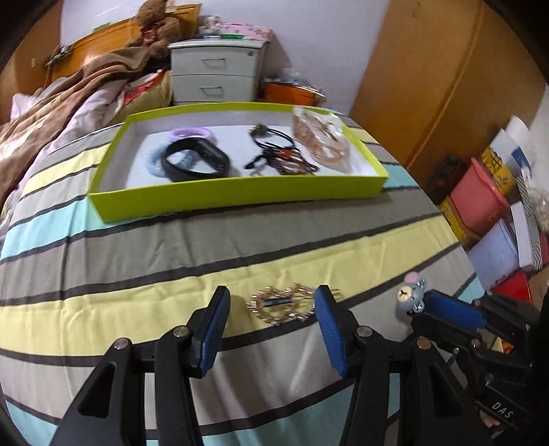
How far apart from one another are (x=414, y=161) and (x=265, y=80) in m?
0.894

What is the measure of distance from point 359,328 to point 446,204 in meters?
0.862

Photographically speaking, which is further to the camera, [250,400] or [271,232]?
[271,232]

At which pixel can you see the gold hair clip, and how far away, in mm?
(282,305), 132 mm

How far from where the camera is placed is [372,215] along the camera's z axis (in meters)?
0.198

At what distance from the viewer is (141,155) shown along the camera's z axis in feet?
0.623

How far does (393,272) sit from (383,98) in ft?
3.294

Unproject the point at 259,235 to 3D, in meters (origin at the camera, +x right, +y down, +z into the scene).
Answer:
(-0.009, -0.001, 0.161)

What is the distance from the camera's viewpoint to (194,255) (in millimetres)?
141

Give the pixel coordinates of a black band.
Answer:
(197, 161)

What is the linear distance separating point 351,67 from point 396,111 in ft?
2.001

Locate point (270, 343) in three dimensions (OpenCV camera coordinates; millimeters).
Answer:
(0, 66, 118)

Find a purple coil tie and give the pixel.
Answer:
[190,132]

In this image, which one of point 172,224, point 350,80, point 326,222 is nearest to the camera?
point 172,224

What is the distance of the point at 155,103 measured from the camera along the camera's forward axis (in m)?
0.669

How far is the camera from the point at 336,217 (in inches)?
7.32

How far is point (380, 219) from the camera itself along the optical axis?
0.197 metres

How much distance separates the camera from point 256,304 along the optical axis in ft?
0.424

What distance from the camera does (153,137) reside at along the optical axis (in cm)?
21.2

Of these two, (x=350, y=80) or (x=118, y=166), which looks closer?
(x=118, y=166)
